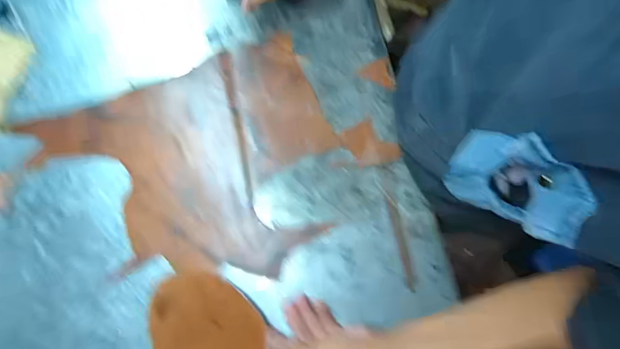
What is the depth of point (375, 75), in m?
0.509
